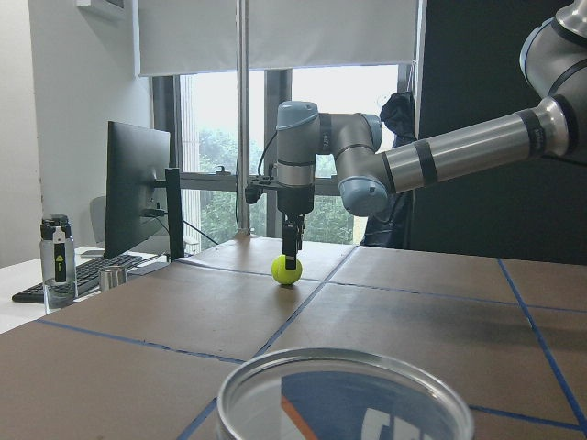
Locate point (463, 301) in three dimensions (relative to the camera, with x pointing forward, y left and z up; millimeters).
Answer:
(850, -338, -157)

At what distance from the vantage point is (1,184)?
218.0cm

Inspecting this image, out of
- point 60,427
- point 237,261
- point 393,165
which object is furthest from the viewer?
point 237,261

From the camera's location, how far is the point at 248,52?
1348mm

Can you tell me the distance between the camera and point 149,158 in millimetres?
1201

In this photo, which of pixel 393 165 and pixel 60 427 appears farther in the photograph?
pixel 393 165

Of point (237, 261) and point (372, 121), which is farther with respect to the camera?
point (237, 261)

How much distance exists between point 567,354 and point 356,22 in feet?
6.791

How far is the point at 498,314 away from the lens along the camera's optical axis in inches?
30.51

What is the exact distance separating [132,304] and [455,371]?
568 millimetres

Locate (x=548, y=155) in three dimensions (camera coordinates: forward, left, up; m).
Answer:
(0.651, -0.389, 0.103)

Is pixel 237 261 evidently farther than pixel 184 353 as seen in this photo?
Yes

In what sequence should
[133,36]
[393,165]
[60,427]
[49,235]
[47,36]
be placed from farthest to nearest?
[133,36], [47,36], [49,235], [393,165], [60,427]

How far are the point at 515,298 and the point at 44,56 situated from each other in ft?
7.624

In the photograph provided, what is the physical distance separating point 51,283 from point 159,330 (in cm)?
40.8

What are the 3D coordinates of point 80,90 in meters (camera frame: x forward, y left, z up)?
(2.341, 1.174, 0.727)

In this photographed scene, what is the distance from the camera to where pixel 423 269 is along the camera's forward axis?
3.532ft

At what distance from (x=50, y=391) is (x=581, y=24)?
34.91 inches

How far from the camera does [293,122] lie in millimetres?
752

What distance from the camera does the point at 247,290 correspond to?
0.893 metres

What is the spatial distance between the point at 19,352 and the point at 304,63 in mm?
2117

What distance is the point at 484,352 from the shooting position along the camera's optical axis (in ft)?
2.068

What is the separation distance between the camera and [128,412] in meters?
0.472
